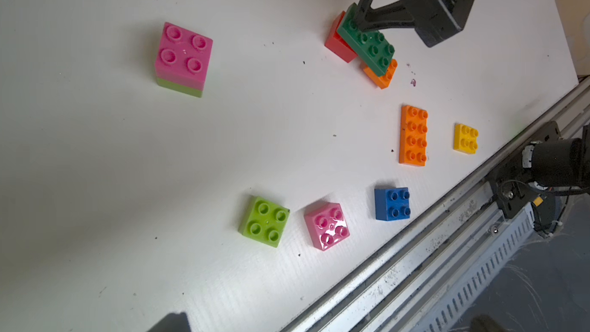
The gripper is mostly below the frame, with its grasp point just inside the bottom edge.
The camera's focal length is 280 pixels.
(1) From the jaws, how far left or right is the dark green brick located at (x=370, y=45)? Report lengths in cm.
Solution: right 4.4 centimeters
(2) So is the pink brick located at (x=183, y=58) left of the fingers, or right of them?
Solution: left
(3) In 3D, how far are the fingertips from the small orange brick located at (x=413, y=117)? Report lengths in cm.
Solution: 27.5 centimeters
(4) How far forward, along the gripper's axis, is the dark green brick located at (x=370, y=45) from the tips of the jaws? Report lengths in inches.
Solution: 9.5 inches
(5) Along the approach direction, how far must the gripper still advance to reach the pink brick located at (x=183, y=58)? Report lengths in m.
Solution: 0.145 meters
